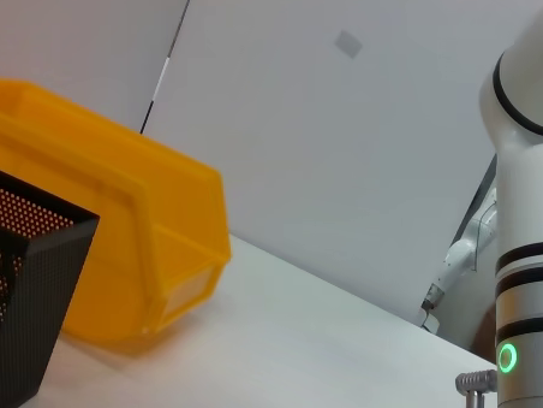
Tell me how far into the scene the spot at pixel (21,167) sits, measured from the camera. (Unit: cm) 47.3 centimetres
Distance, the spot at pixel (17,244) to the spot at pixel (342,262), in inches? 23.1 inches
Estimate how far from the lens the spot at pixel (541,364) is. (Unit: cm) 30.5 centimetres
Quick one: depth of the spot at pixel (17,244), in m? 0.322 metres
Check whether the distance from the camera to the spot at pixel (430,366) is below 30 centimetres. Nope
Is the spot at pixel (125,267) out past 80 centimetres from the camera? Nope
